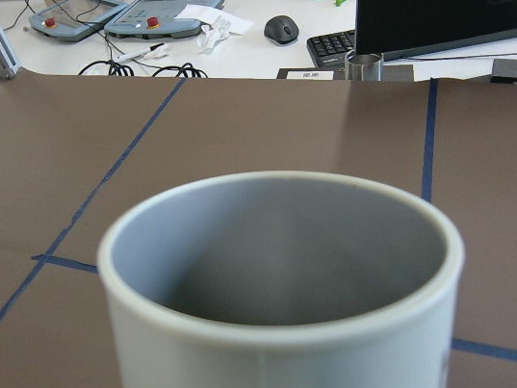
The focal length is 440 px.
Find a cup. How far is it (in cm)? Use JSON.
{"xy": [257, 284], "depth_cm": 14.3}
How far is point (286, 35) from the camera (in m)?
1.03
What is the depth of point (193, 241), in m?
0.13
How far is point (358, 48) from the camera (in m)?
0.67
